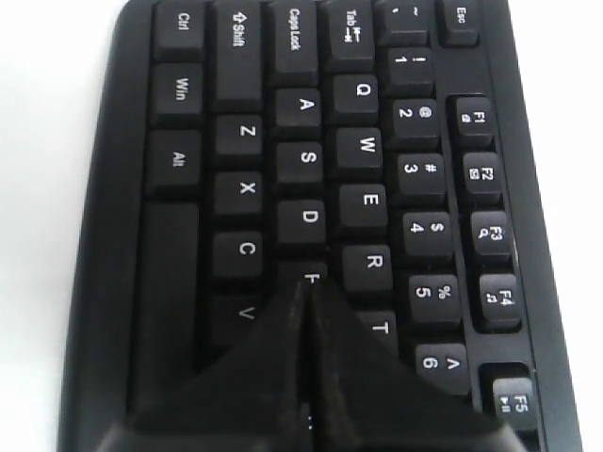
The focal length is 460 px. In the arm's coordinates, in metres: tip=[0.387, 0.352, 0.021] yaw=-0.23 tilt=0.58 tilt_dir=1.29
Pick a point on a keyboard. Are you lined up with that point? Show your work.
Keyboard: pixel (340, 140)
Where the gripper would land: (303, 334)
Gap right in the image ≈ 0.011 m
Gap up in the image ≈ 0.059 m
Image right, in the arm's axes = (cos(yaw), sin(yaw)) = (cos(-0.23), sin(-0.23)) = (0.974, -0.228)
Image up, in the arm's axes = (-sin(yaw), cos(yaw)) = (0.228, 0.974)
Move = gap right × image right + gap up × image up = 0.011 × (0.974, -0.228) + 0.059 × (0.228, 0.974) = (0.024, 0.055) m
New position = tip + move = (0.387, 0.352) + (0.024, 0.055) = (0.411, 0.407) m
Distance to move = √(0.024² + 0.055²) = 0.060 m
Lined up (within 0.02 m)? 0.060 ≥ 0.02, so no
